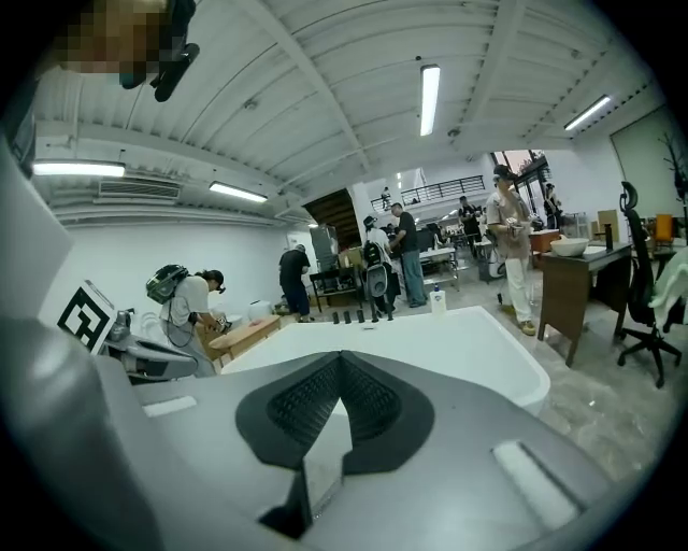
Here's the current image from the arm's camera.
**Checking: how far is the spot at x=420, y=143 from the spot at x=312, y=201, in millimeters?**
2872 mm

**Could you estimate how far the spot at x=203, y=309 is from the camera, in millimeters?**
1234 mm

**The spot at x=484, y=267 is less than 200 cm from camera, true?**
No

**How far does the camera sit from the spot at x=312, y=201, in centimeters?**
407.8 cm

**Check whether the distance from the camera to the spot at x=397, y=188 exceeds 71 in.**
Yes

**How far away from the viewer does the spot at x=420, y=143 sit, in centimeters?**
242.8 cm

